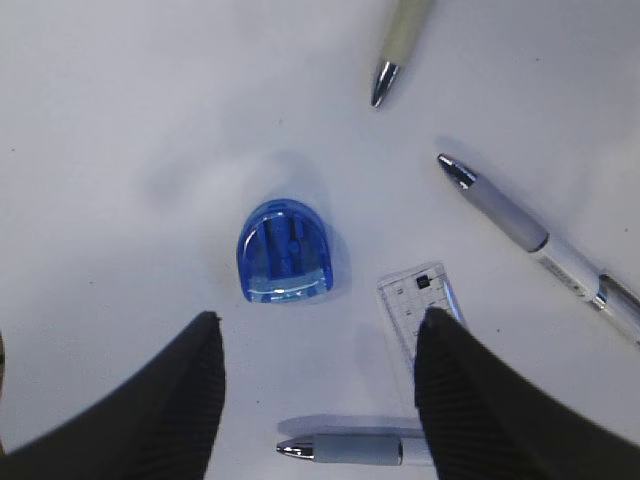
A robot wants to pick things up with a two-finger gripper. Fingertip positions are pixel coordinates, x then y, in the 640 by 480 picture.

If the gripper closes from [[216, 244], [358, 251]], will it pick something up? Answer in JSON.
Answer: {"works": true}

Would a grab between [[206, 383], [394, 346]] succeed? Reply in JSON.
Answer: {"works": false, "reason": "misses"}

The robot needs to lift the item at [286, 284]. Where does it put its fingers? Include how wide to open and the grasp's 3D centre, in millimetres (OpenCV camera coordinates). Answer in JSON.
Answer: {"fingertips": [[214, 252], [357, 242]], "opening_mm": 58, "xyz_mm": [-14, 11, 200]}

